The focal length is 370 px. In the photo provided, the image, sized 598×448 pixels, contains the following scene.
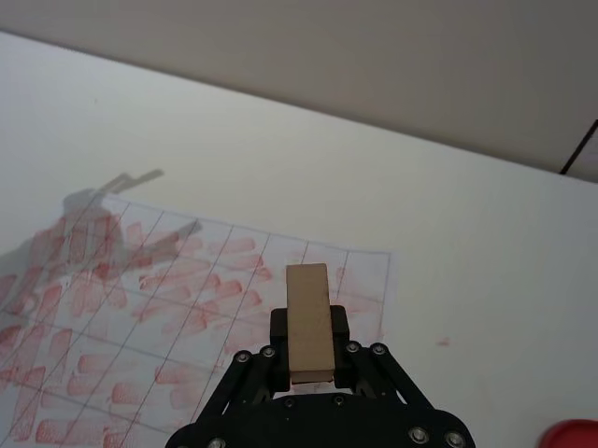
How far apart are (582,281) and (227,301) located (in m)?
0.27

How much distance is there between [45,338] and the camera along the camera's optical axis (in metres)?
0.27

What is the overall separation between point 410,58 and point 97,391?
1.200ft

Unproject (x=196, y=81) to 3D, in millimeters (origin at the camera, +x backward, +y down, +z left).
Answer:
(-430, -167, 119)

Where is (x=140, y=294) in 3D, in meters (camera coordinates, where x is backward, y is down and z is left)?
(-0.288, 0.055, 0.124)

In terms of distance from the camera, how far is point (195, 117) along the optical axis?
1.287 ft

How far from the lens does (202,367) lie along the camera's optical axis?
10.04 inches

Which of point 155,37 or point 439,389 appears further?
point 155,37

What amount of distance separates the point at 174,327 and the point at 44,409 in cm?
9.6

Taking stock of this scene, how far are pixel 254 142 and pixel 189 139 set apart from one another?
0.07 metres

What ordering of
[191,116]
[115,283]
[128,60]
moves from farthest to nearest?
[128,60] > [191,116] > [115,283]

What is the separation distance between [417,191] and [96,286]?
11.11 inches

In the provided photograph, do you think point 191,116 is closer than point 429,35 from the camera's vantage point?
No

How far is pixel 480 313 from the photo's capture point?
26.3cm

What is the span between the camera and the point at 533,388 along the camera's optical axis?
0.23 metres

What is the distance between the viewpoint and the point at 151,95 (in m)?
0.42

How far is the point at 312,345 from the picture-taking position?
0.486 ft

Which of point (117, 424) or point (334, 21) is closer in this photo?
point (117, 424)

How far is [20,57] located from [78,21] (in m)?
0.10

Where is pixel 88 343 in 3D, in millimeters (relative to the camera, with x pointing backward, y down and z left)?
(-269, 88, 155)

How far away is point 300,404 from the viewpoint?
110mm

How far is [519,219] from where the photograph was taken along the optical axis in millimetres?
306

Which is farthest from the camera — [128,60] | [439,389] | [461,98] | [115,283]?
[128,60]
